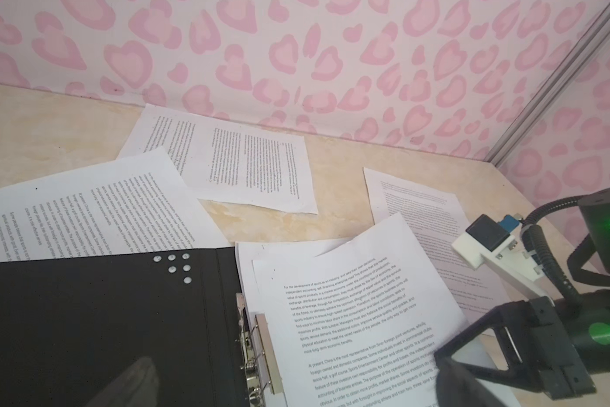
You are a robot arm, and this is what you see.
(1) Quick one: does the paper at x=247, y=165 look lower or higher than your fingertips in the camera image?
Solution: higher
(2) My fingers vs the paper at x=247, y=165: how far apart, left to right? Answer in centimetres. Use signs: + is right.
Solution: -7.0
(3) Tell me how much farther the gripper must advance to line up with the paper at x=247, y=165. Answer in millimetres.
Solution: 403
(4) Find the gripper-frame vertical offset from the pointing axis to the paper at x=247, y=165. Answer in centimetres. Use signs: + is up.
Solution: -7.2
